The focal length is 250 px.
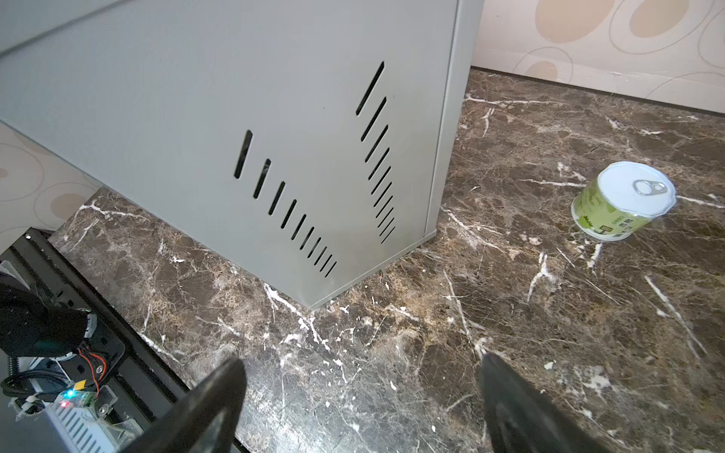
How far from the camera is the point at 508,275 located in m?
0.341

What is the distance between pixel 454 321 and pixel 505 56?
514 millimetres

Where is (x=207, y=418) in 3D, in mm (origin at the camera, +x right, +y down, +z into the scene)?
(-45, 53, 73)

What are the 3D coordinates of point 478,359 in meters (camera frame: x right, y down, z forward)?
(0.140, 0.153, 0.305)

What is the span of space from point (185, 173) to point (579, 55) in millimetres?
644

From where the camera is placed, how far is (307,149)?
5.97 inches

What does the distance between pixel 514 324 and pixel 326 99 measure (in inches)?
12.93

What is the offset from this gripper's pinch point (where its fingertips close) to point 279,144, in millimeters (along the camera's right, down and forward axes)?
(-44, -91, 46)

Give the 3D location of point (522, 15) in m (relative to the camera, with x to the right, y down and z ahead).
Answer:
(0.291, -0.355, 0.462)

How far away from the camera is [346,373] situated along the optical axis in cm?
32.0

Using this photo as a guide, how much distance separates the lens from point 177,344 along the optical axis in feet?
1.218

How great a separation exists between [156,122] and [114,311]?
47.8 cm

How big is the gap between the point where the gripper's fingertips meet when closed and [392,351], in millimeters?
253

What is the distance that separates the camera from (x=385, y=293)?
35.6 cm

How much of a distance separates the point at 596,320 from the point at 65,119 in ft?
1.520

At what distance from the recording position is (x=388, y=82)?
144 mm

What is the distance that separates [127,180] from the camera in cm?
11.5

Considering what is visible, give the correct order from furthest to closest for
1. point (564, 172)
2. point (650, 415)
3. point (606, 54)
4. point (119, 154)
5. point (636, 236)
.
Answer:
point (606, 54)
point (564, 172)
point (636, 236)
point (650, 415)
point (119, 154)

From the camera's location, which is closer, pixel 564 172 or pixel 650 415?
pixel 650 415

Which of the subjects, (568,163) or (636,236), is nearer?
(636,236)

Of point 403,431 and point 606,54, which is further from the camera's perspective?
point 606,54

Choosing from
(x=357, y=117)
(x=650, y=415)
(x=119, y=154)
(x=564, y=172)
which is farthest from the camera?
(x=564, y=172)

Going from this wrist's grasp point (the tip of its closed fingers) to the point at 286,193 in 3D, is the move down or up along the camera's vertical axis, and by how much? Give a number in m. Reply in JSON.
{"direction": "up", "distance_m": 0.069}

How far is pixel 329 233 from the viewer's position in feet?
0.766

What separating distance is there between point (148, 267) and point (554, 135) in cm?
72.4

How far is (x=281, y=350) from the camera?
344mm

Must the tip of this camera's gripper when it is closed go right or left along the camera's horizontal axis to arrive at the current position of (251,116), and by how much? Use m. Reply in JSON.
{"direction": "left", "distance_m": 0.052}
